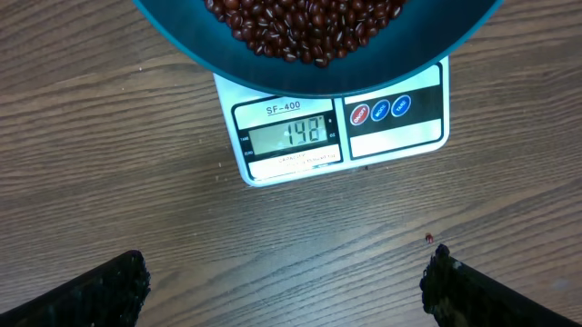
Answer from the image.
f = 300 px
Which one is more in the foreground, the blue bowl or the display at <302, 132>?
The blue bowl.
Give the true size of the display at <302, 132> along its longest axis.
2.0 inches.
Looking at the picture, what's the actual width of the display at <302, 132>?
0.6 inches.
Estimate how far the display at <302, 132> lies from the blue bowl at <437, 23> in the physical scene.
4.0 inches.
